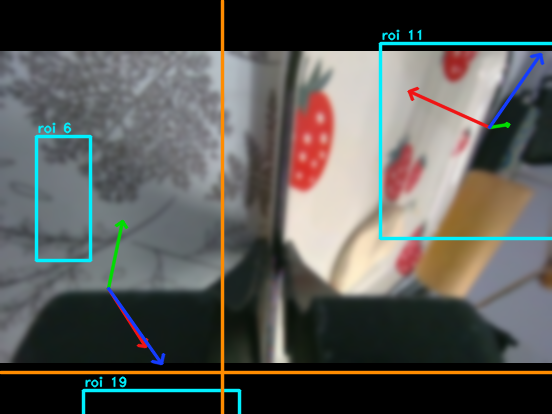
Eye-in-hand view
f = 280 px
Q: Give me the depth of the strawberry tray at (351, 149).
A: 17.8 cm
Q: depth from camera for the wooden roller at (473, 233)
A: 20.1 cm
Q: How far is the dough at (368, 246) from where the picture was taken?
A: 24.2 cm
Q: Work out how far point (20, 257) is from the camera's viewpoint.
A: 7.9 cm
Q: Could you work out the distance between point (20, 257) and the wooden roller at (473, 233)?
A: 24.7 cm
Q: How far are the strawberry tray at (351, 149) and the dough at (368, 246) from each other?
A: 10.0 cm
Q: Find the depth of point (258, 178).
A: 13.3 cm
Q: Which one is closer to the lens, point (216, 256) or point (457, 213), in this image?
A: point (216, 256)
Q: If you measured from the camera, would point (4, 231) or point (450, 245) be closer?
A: point (4, 231)
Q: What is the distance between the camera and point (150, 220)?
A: 10.3 cm
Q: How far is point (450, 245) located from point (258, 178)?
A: 16.6 cm
